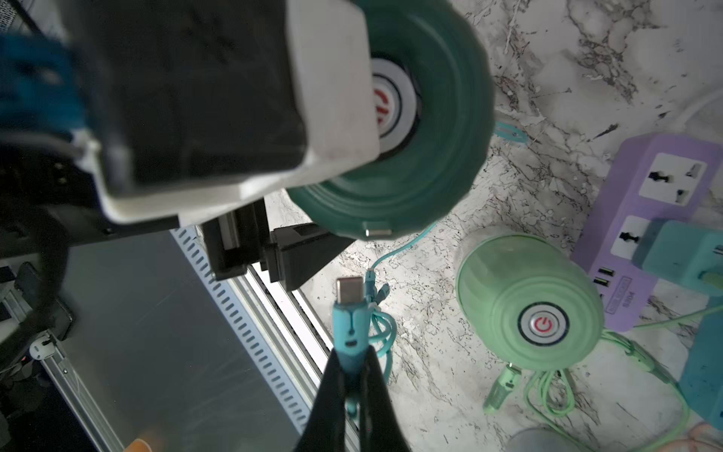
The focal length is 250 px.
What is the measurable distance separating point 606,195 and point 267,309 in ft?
1.143

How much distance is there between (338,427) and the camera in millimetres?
61

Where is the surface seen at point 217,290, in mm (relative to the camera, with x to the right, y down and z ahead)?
(-164, 82, 309)

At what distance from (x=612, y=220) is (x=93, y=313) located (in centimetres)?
65.7

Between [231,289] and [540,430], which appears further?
[231,289]

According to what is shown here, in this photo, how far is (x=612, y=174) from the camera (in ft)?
0.749

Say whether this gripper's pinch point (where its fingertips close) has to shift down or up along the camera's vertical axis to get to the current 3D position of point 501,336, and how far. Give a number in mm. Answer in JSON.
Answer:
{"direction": "down", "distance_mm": 22}

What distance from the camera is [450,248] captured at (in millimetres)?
255

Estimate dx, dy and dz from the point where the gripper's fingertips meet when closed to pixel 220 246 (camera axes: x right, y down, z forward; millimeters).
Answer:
(-69, -37, 35)

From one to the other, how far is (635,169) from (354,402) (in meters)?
0.281

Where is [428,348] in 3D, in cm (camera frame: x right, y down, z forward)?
(7.6, 12.1, 25.3)

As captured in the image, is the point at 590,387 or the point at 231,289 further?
the point at 231,289

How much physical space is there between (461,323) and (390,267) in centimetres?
8.5

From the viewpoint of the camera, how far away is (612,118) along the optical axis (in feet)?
0.785

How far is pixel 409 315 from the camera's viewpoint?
0.845ft

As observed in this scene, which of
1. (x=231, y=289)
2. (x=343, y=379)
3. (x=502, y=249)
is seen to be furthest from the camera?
(x=231, y=289)

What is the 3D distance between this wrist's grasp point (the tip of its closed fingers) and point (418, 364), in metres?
0.192

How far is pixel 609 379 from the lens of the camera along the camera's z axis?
0.733 ft

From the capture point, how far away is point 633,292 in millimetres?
200

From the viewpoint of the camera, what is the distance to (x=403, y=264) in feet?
0.857

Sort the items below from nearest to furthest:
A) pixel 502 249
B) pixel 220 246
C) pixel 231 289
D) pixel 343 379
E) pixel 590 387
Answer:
pixel 343 379 → pixel 220 246 → pixel 502 249 → pixel 590 387 → pixel 231 289

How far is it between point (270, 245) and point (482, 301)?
148 mm

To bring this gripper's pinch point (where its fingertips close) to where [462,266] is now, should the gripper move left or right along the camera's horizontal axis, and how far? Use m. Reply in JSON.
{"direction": "right", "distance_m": 0.096}

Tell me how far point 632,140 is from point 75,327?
2.446ft

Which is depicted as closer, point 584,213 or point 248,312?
point 584,213

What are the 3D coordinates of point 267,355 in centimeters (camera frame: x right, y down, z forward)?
(-9.6, 14.4, 28.7)

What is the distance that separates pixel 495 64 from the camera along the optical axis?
259mm
